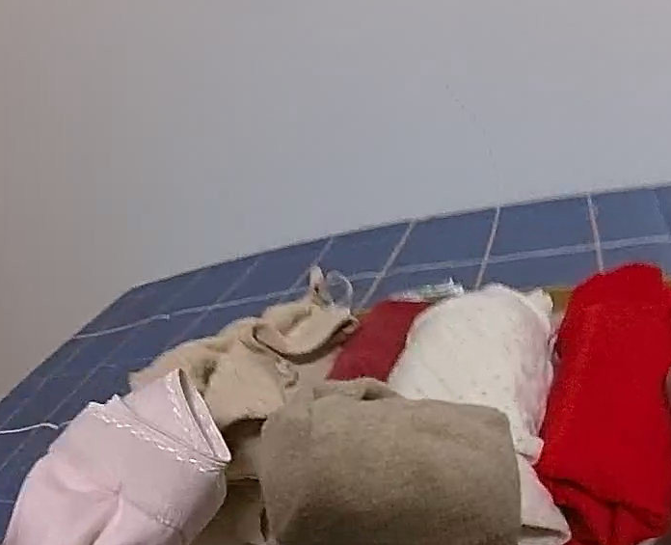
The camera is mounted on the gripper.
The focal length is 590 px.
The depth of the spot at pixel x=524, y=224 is 0.49m.
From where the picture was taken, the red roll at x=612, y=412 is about 0.17m away.
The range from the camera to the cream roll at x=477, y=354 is 0.18m.
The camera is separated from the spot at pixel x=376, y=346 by 0.26m.
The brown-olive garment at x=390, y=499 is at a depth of 0.08m.
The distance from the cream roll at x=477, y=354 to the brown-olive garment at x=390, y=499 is 0.10m.
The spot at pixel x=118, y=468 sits 0.15m from the camera.
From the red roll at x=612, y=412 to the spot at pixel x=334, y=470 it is 0.12m.
